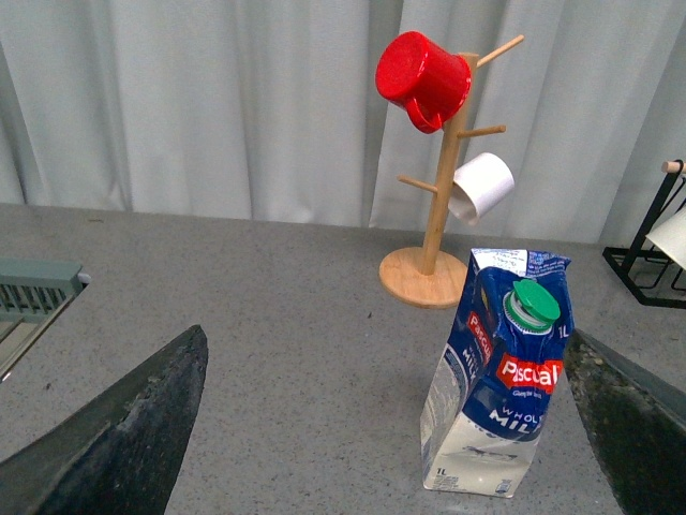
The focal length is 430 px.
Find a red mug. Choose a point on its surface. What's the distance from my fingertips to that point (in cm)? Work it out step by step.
Where the fingertips would meet: pixel (386, 342), depth ≈ 10.2 cm
Red mug: pixel (420, 75), depth ≈ 39.1 cm
Forward = object depth - fingertip depth = 39.1 - 10.2 = 28.9 cm
Right of the fingertips ≈ 6.1 cm
Down from the fingertips ≈ -19.1 cm
Total distance = √(forward² + right² + down²) = √(28.9² + 6.1² + (-19.1)²) = 35.2 cm
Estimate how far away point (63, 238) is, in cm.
65.0
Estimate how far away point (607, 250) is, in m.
0.692
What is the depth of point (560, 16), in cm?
54.5
